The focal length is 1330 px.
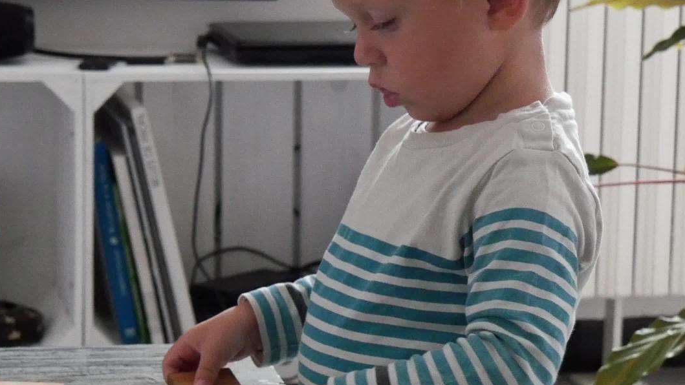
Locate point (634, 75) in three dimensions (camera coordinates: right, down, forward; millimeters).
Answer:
(563, -226, 2605)

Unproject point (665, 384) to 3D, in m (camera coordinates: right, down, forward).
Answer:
(0.66, 0.39, 2.77)

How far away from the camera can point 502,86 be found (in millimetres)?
981

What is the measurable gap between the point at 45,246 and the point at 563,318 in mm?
1757

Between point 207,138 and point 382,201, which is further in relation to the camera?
point 207,138

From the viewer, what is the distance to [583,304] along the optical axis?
9.21 feet

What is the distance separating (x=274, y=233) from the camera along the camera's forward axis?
2554mm

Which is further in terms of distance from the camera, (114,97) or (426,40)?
(114,97)

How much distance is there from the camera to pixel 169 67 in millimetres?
2154

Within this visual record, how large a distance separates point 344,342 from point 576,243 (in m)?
0.19

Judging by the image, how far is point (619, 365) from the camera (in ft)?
5.76

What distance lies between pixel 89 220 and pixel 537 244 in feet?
4.43

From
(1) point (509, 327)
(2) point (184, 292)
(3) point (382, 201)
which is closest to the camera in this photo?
(1) point (509, 327)

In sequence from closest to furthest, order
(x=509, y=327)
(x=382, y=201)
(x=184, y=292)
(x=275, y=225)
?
(x=509, y=327) → (x=382, y=201) → (x=184, y=292) → (x=275, y=225)

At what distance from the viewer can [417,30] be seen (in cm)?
93

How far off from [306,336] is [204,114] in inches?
59.8

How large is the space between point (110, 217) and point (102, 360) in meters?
1.20

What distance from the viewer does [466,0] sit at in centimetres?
93

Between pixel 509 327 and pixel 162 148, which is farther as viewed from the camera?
pixel 162 148

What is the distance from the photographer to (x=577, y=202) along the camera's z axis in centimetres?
90

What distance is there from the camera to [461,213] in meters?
0.92

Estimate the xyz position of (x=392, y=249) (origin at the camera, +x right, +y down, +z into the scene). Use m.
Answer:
(0.04, 0.04, 0.96)

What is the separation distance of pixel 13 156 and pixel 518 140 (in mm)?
1665
